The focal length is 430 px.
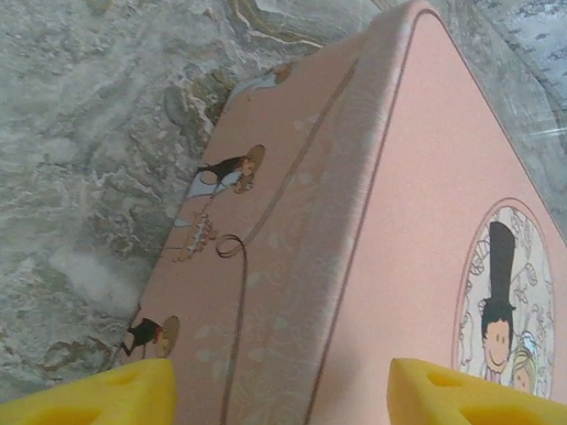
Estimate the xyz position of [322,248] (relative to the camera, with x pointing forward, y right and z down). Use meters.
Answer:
(0.102, 0.009, 0.008)

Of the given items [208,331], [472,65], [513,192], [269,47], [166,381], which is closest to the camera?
[166,381]

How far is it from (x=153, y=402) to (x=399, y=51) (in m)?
0.107

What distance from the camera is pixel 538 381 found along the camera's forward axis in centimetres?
19.3

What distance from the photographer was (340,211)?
104 mm

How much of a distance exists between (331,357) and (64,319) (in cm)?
8.9

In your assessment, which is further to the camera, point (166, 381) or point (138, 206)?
point (138, 206)

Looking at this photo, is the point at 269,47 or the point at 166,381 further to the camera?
the point at 269,47

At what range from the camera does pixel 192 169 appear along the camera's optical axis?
170 millimetres

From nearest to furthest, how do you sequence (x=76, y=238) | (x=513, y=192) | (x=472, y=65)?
(x=76, y=238) → (x=513, y=192) → (x=472, y=65)

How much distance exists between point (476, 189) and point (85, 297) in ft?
0.444

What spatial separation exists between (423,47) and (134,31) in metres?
0.100

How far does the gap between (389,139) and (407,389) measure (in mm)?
61

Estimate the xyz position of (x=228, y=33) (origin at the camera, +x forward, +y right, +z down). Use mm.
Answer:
(186, -24, -77)

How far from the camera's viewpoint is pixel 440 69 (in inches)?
5.29

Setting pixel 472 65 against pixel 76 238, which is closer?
pixel 76 238

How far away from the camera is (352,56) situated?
0.442 feet

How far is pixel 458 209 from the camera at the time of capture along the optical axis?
0.455 ft

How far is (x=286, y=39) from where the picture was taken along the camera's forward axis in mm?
212

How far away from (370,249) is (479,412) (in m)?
0.043

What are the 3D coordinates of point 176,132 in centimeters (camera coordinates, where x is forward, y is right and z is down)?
(16.6, -4.1, -3.1)

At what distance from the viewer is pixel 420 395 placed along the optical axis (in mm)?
74

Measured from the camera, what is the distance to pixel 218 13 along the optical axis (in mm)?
183
